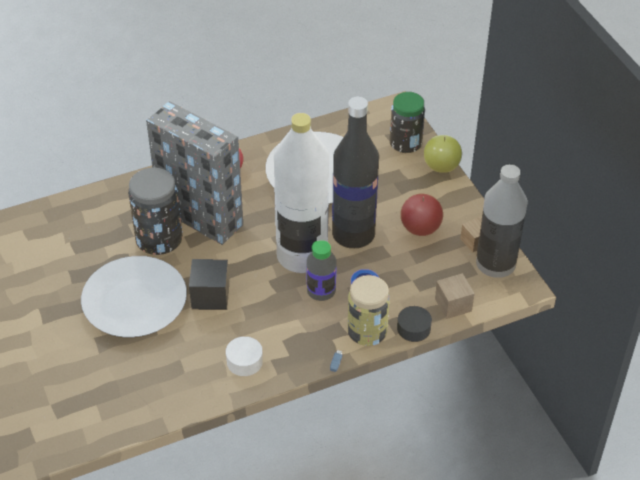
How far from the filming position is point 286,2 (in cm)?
375.6

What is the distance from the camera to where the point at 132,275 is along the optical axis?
2.165m

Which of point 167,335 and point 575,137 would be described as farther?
point 575,137

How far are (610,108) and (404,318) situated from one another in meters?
0.499

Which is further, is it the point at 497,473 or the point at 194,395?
the point at 497,473

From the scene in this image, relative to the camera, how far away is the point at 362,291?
6.599ft

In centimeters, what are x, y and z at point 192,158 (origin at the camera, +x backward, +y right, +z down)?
(-210.7, -20.9, -13.4)

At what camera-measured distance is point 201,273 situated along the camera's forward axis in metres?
2.100

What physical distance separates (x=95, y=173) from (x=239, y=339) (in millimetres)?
1348

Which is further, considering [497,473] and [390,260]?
[497,473]

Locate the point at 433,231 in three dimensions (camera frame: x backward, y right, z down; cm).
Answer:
(-221.2, 19.5, -1.5)

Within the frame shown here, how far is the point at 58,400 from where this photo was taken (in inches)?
78.82

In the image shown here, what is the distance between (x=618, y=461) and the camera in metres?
2.707

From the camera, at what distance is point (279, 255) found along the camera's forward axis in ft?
7.157

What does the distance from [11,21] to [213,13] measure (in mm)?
579

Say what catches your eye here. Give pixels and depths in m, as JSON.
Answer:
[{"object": "box", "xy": [199, 169], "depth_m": 2.115}, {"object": "cube", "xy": [209, 284], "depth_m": 2.084}]

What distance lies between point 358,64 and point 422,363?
1038 mm

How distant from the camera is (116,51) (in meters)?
3.603
